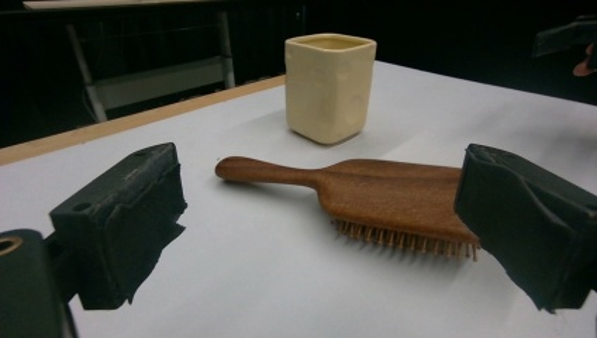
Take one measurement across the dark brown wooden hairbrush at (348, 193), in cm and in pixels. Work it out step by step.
True size ≈ 6.5 cm
Opposite edges: (343, 234), (354, 159)
Size in pixels = √((354 - 343)² + (234 - 159)²) = 76 px
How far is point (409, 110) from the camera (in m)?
0.461
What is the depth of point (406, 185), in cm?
22.2
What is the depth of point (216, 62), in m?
1.836
